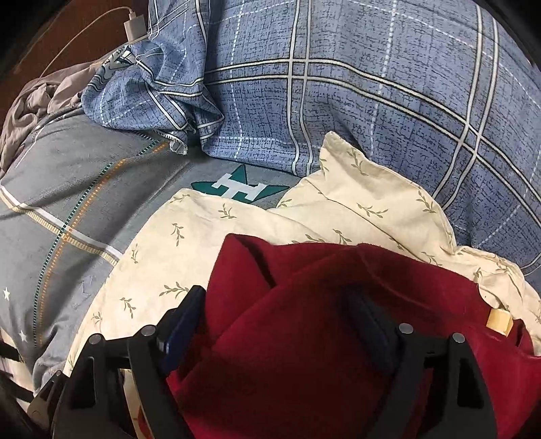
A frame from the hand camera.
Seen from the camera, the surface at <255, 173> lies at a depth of 217 mm.
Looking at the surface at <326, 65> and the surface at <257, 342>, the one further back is the surface at <326, 65>.
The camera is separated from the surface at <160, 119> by 181 mm.
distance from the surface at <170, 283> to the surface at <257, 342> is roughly 86 mm
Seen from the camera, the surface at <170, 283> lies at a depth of 133 mm.
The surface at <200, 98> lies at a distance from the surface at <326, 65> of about 130 mm.
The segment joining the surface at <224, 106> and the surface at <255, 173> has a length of 88 mm.
